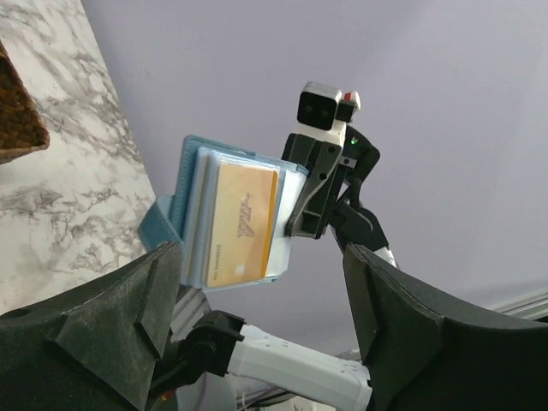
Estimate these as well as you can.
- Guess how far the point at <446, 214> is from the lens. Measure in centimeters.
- 73.5 cm
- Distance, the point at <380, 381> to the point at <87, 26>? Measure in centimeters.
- 86.0 cm
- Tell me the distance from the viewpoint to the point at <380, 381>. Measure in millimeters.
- 102 mm
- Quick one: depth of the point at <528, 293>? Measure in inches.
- 29.4 in
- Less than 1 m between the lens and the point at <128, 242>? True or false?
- true
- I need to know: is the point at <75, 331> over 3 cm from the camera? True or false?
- true
